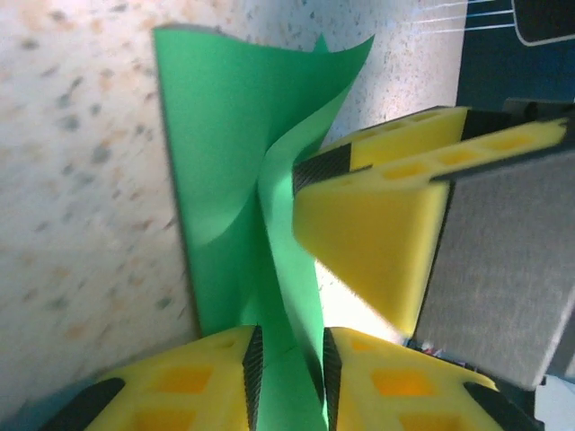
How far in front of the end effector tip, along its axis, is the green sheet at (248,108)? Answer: Looks like 25mm.
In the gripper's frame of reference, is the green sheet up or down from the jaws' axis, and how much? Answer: Go 56mm up.
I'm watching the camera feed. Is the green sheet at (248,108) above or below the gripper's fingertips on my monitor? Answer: The green sheet at (248,108) appears above the gripper's fingertips in the image.
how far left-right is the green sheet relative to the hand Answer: It's 12mm to the left.
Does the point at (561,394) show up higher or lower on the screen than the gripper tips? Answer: The point at (561,394) is lower in the picture.
